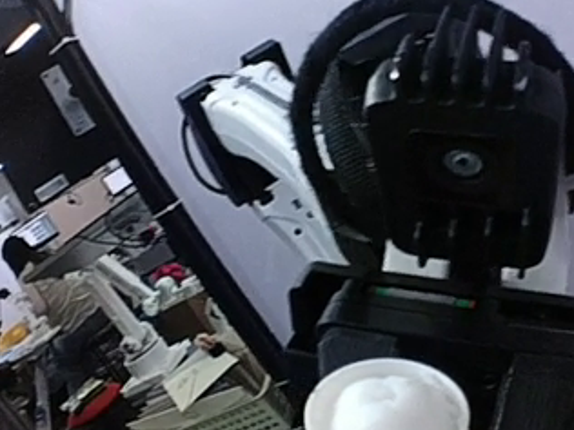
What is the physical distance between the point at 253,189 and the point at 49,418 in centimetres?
337.8

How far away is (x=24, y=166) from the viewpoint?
2.843ft

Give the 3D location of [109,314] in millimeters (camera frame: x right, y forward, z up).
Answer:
(-401, 1361, -224)

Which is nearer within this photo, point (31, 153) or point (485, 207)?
point (485, 207)

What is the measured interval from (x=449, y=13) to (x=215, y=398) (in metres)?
0.807

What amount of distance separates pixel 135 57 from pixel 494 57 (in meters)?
0.704

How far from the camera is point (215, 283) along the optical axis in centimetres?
81.9

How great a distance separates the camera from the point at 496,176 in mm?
111

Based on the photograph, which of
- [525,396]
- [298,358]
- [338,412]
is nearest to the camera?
[338,412]

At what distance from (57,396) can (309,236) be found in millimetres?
3376

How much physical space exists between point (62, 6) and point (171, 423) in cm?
60.5

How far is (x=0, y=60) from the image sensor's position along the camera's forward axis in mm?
842

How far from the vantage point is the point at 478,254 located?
0.131m

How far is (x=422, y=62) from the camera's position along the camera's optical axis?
4.14 inches

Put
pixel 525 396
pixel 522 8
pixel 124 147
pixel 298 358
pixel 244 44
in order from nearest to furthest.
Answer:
pixel 525 396 → pixel 298 358 → pixel 522 8 → pixel 244 44 → pixel 124 147

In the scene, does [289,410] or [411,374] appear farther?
[289,410]

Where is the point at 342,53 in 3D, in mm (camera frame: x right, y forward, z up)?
(12, 134, 36)

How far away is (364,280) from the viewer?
17.6 cm

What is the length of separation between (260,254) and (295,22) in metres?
0.296

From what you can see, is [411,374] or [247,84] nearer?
[411,374]

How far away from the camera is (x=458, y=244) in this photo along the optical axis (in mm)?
131

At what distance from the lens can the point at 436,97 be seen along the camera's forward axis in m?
0.102

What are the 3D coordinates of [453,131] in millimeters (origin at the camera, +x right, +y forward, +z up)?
(29, 106, 15)
